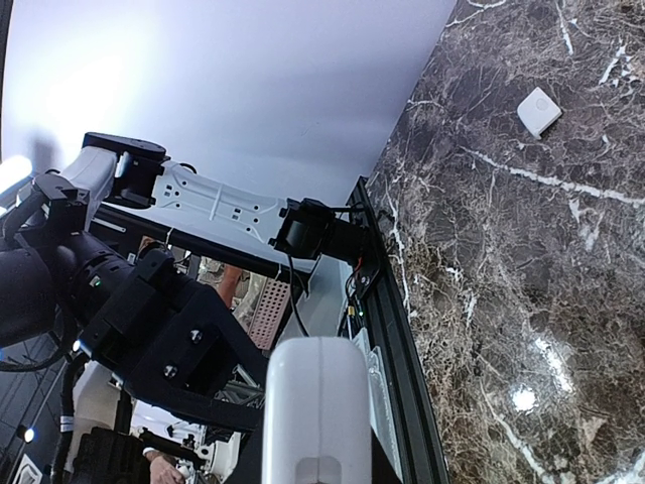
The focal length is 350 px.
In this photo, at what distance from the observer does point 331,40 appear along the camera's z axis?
55.6 cm

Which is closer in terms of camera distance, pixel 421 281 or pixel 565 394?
pixel 565 394

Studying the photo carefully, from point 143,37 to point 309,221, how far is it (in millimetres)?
500

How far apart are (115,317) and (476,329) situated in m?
0.259

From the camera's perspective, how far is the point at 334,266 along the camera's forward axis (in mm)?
689

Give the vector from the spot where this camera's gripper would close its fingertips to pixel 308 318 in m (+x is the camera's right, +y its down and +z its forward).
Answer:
(-0.009, 0.111, 0.645)

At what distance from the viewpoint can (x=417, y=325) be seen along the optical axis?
0.348 metres

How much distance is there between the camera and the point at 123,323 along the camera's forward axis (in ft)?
0.451

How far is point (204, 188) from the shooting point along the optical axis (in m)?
0.460

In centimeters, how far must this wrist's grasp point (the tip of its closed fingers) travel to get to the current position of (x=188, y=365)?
8.2

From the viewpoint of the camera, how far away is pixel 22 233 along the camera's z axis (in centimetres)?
18.0

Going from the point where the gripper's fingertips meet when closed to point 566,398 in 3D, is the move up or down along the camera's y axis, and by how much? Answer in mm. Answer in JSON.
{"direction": "down", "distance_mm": 41}

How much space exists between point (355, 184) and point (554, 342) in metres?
0.578

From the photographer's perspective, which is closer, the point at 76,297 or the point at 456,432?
the point at 76,297

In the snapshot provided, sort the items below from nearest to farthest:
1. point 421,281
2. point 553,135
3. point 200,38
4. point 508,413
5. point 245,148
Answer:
point 508,413 → point 553,135 → point 421,281 → point 200,38 → point 245,148

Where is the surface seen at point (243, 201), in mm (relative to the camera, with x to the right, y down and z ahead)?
(-98, -58, 476)

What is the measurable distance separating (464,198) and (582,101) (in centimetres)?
16.1

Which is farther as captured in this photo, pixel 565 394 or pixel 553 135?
pixel 553 135

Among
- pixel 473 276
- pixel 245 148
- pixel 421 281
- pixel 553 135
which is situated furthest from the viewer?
pixel 245 148

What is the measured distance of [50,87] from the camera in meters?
0.575

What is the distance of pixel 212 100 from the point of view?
2.042ft

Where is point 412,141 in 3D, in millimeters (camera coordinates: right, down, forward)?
(157, -159, 514)

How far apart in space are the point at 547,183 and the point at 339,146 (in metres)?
0.488

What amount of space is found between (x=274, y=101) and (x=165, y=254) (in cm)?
54.0

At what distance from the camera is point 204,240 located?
791 mm

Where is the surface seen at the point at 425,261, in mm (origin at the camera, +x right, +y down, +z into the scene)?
(127, 21, 374)

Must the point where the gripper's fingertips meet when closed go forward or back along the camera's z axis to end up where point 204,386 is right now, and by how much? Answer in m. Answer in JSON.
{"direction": "forward", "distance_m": 0.071}
